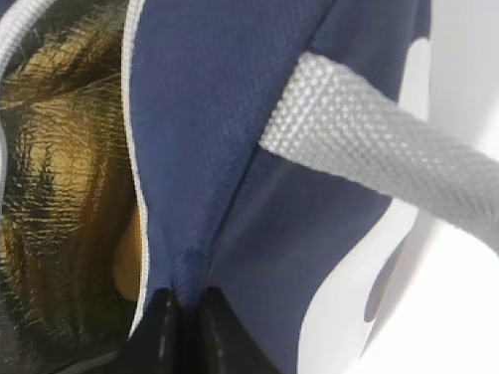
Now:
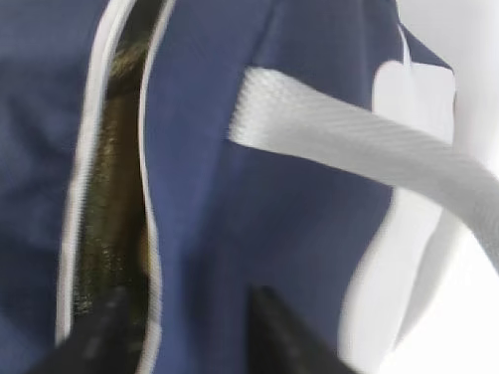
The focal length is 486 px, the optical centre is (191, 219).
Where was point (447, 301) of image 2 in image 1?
[431, 280]
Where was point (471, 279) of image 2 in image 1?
[455, 257]
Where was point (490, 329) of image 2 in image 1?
[474, 306]
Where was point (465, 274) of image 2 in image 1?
[449, 252]
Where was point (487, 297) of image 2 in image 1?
[470, 275]
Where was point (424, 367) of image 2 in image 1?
[409, 345]
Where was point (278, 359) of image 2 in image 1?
on the gripper
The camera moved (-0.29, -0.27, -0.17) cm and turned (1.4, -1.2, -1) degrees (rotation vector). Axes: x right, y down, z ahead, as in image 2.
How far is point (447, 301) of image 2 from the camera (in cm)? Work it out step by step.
Same point in image 1: (431, 280)
Lens distortion: small
Corrected for the turn = (431, 280) rotated by (-1.4, 1.2, 1) degrees = (443, 297)
Shift in x = 443 - 447 = -4 px, too small to triangulate
Depth: about 29.0 cm
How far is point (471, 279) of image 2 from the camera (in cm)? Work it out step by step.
Same point in image 1: (455, 257)
Lens distortion: small
Corrected for the turn = (455, 257) rotated by (-1.4, 1.2, 1) degrees = (468, 274)
Shift in y = 274 - 279 = -5 px, too small to triangulate
Depth: about 28.4 cm
